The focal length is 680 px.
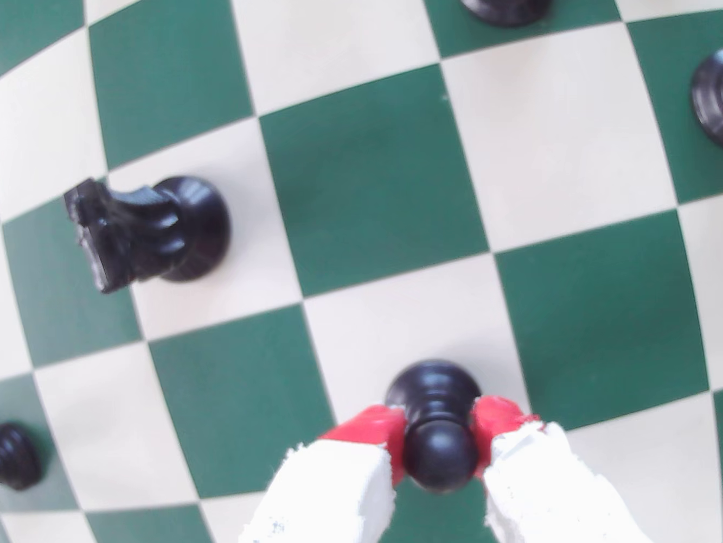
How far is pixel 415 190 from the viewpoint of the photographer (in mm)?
121

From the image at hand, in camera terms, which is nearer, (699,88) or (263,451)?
(699,88)

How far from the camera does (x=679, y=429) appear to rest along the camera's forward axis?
0.12 m

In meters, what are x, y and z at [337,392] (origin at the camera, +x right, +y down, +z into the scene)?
(-0.005, 0.023, 0.127)

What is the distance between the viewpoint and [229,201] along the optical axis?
128mm

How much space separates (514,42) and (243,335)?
3.02 inches

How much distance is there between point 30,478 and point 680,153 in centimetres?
16.5

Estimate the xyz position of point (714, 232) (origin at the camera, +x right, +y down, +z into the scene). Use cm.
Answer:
(6.6, -0.8, 11.1)

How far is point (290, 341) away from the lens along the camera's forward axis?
12.8 cm

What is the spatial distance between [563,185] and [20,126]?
12.3 cm

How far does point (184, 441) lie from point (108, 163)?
0.202 feet

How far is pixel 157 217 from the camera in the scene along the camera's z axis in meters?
0.11

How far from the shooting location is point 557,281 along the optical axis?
11.8 cm

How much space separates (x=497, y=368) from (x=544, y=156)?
40mm

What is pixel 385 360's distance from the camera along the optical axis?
0.12 metres

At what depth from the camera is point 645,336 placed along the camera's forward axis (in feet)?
0.38

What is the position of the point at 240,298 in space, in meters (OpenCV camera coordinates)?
(-0.024, 0.005, 0.129)

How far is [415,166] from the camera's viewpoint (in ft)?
0.40

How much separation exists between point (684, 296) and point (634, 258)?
13mm

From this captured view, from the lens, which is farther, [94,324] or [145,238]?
[94,324]
